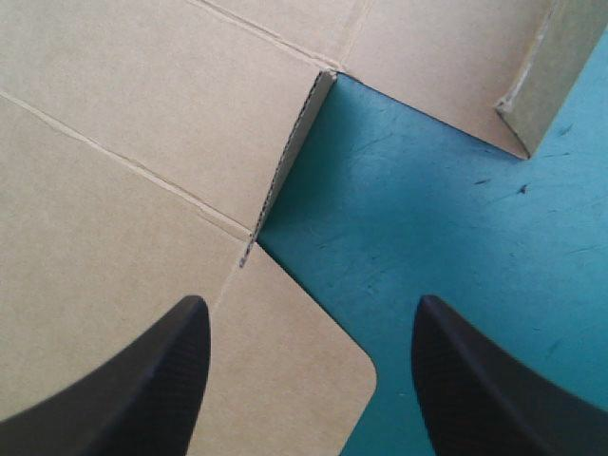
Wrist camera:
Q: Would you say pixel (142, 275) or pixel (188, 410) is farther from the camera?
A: pixel (142, 275)
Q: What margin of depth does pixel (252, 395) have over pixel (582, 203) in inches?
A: 1.8
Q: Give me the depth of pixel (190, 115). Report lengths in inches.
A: 10.5
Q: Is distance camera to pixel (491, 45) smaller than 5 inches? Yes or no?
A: no
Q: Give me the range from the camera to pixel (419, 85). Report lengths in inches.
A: 9.4
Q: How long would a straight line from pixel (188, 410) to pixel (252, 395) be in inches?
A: 7.1
